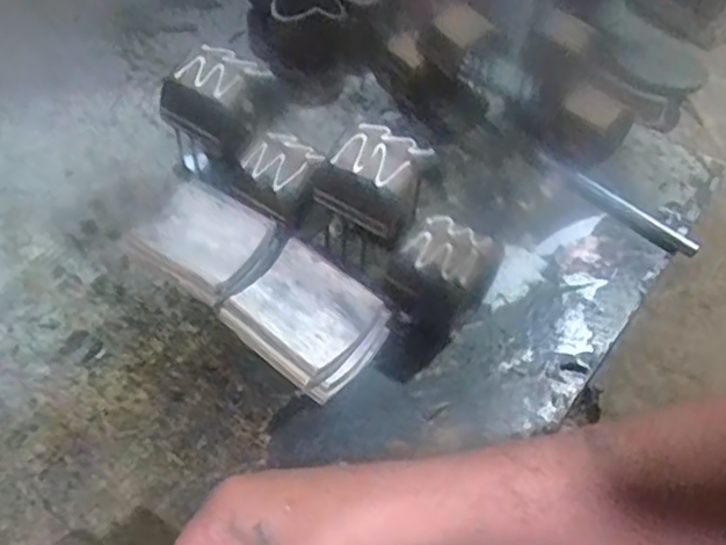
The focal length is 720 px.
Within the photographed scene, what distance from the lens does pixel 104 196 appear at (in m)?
0.597

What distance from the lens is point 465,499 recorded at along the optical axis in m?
0.289

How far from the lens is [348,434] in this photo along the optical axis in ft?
1.541

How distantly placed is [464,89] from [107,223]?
0.348 meters

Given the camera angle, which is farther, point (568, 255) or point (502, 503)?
point (568, 255)

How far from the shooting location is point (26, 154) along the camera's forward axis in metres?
0.618

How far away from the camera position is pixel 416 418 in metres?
0.482

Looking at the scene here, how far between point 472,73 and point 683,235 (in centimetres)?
24.8

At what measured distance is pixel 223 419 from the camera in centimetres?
46.9

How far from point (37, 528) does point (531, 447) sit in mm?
289

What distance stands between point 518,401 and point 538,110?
1.034 ft

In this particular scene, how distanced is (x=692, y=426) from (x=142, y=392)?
1.105 feet

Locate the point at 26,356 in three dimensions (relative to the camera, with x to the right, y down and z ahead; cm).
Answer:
(-23.0, 5.7, 49.2)

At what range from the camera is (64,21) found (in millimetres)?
755

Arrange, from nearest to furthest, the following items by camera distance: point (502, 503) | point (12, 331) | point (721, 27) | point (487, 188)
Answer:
point (502, 503)
point (12, 331)
point (487, 188)
point (721, 27)

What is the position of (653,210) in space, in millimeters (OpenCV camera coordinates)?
(264, -56, 656)

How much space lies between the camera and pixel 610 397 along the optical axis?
1.061 metres

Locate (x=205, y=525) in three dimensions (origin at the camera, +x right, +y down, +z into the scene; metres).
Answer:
(-0.072, 0.116, 0.331)

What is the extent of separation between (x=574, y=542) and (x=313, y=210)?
1.004 feet

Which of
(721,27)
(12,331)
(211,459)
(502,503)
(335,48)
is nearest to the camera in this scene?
(502,503)

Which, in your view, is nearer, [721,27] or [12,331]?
[12,331]

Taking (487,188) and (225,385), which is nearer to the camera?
(225,385)

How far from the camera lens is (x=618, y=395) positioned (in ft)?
3.463
